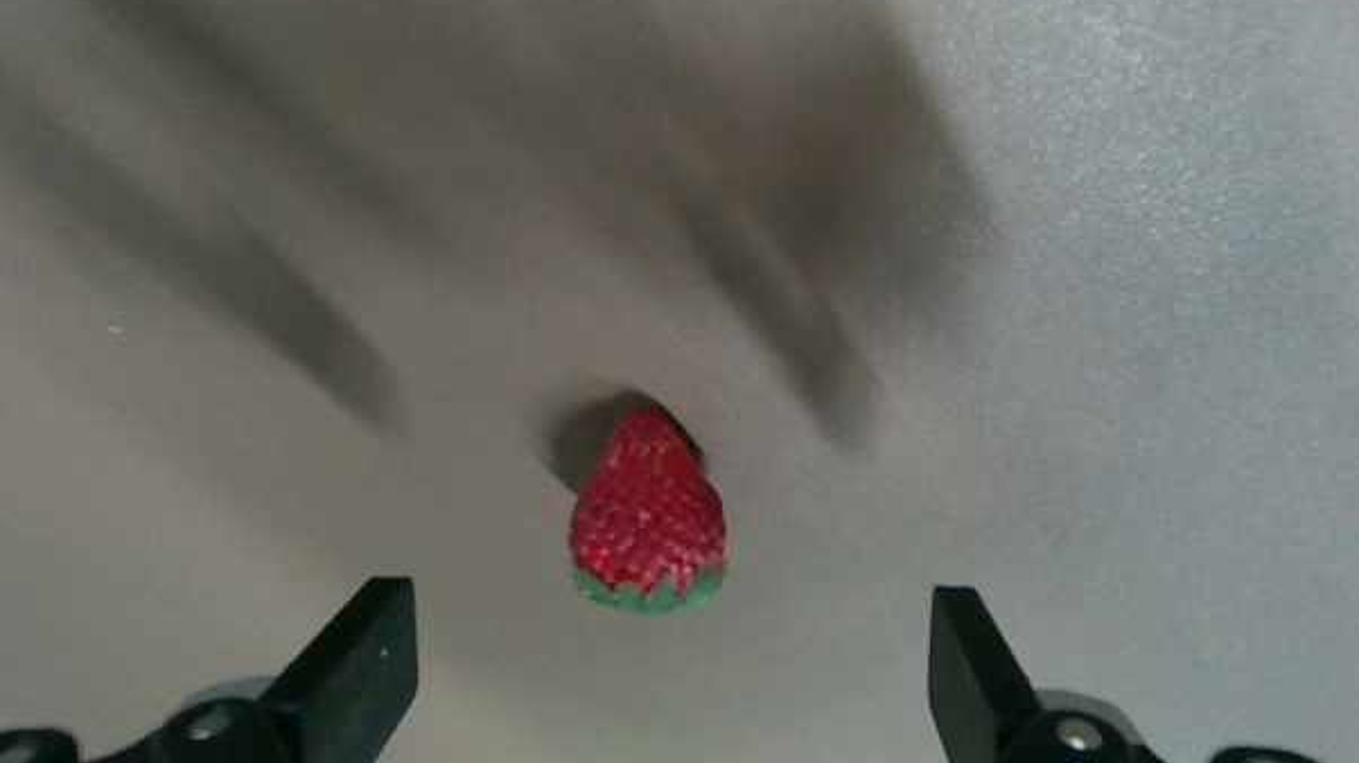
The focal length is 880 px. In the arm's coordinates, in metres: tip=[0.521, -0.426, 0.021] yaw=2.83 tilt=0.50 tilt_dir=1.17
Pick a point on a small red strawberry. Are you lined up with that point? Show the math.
Small red strawberry: pixel (649, 531)
Spot straight below the gripper: (676, 619)
Error right in the picture ≈ -0.004 m
Error up in the picture ≈ 0.020 m
Picture right, in the arm's axes = (cos(yaw), sin(yaw)) = (cos(2.83), sin(2.83)) = (-0.952, 0.307)
Picture up, in the arm's axes = (-sin(yaw), cos(yaw)) = (-0.307, -0.952)
Move = error right × picture right + error up × picture up = -0.004 × (-0.952, 0.307) + 0.020 × (-0.307, -0.952) = (-0.002, -0.020) m
Target = tip + move = (0.521, -0.426) + (-0.002, -0.020) = (0.519, -0.446) m
Length of the move = √((-0.002)² + (-0.020)²) = 0.02010 m
Lined up (within 0.02 m)? 0.02010 ≥ 0.02, so no
